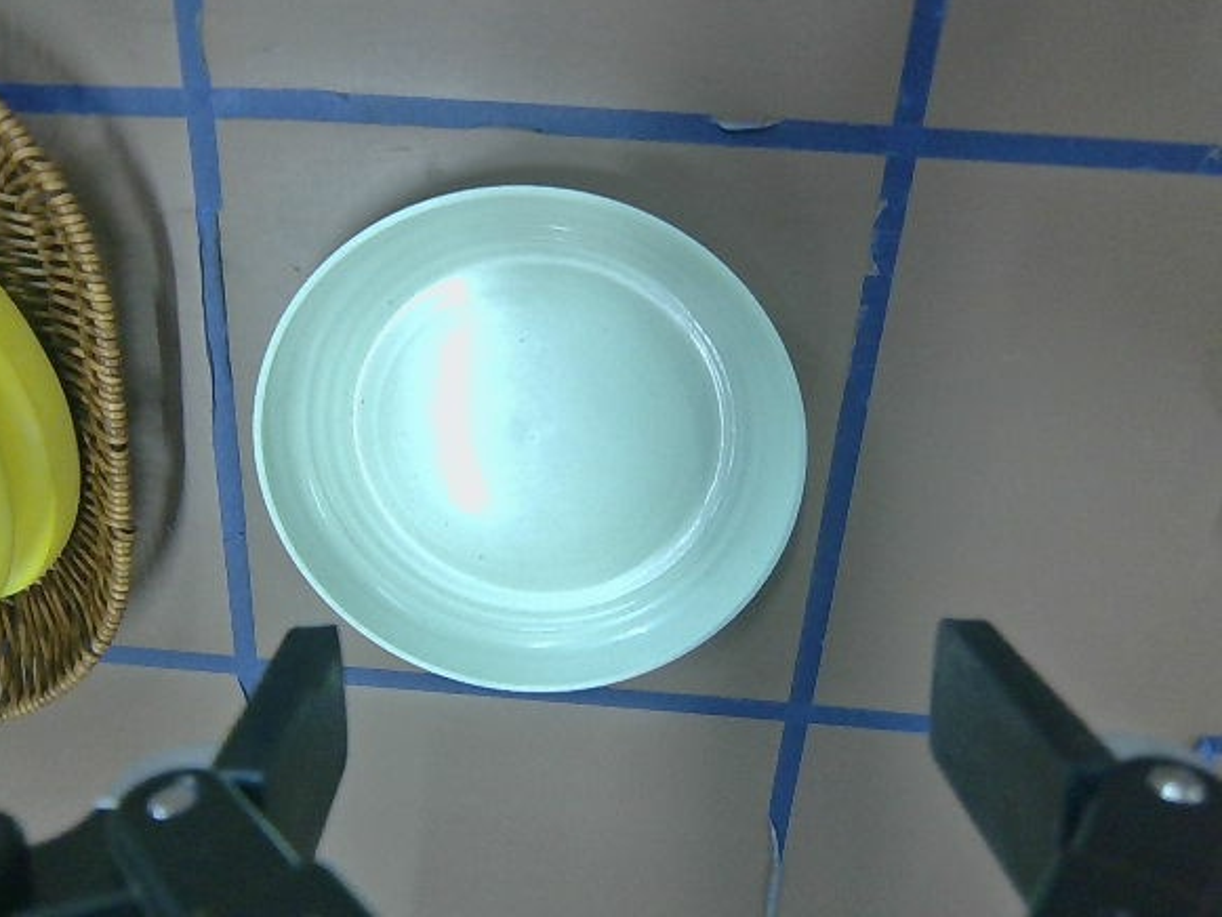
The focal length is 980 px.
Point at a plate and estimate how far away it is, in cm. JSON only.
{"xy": [533, 421], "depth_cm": 36.4}
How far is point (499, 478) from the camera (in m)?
0.374
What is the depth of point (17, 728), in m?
0.450
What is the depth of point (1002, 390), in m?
0.355
